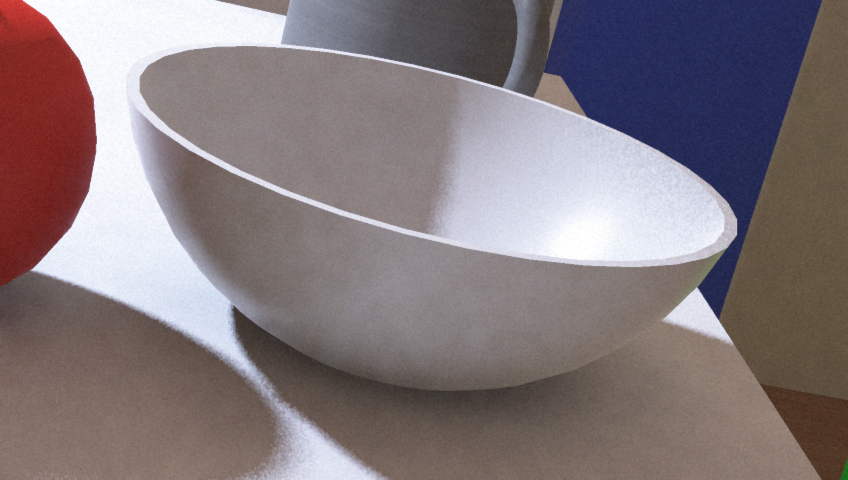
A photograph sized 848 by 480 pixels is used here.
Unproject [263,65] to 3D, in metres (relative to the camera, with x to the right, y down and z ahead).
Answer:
(-0.041, -0.045, 0.432)

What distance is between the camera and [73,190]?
34.2cm

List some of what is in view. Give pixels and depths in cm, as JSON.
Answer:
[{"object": "bowl", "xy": [421, 182], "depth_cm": 44.7}]

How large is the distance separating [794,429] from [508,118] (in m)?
2.58

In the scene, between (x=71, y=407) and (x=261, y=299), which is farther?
(x=261, y=299)

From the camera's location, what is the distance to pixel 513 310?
33.1 cm

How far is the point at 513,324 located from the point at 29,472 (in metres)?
0.10

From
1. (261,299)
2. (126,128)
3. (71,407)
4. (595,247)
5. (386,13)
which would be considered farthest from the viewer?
(386,13)

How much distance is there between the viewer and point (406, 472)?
13.13 inches

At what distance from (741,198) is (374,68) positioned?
5.009 ft

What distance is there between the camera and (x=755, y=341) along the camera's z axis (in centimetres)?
306.3

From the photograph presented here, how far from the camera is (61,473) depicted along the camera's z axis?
30.0cm

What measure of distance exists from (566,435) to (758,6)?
154.9 centimetres

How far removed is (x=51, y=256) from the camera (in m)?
0.39

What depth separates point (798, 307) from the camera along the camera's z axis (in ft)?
10.00

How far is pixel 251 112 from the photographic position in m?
0.43

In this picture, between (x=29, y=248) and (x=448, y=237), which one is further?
(x=448, y=237)

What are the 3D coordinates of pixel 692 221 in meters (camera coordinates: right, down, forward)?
(0.064, -0.004, 0.403)
